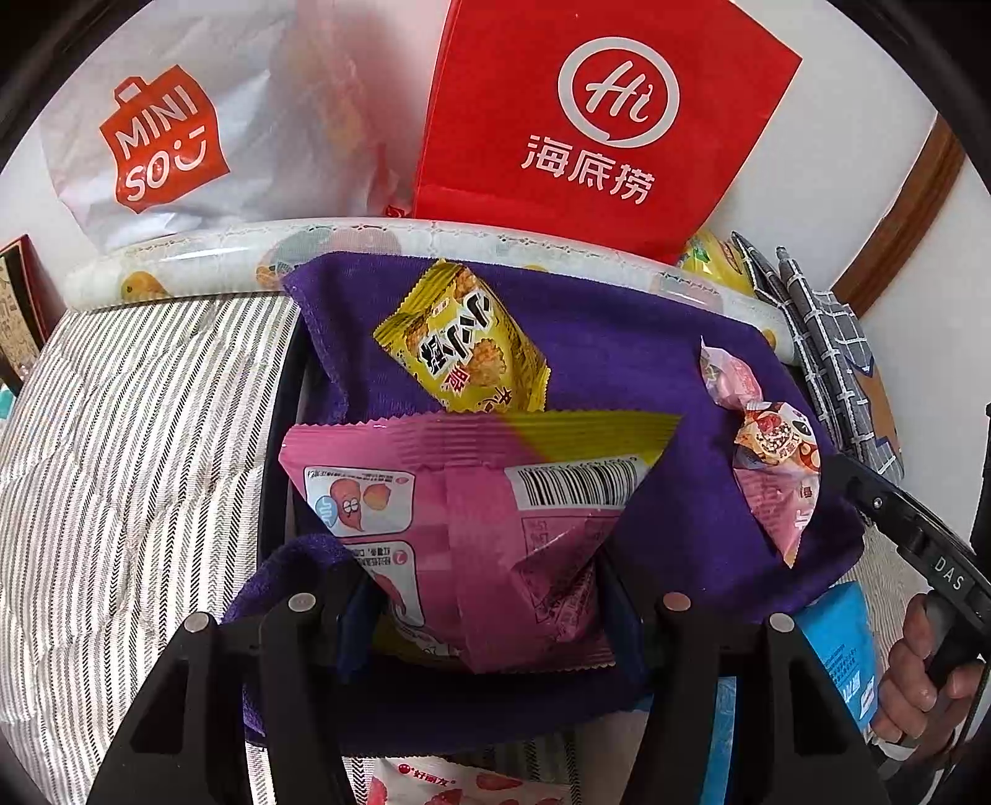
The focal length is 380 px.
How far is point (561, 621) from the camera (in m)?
0.082
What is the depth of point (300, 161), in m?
0.160
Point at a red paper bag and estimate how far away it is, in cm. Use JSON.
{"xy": [607, 124], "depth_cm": 17.8}
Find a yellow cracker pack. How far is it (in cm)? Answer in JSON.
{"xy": [452, 334], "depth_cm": 14.0}
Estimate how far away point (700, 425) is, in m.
0.212
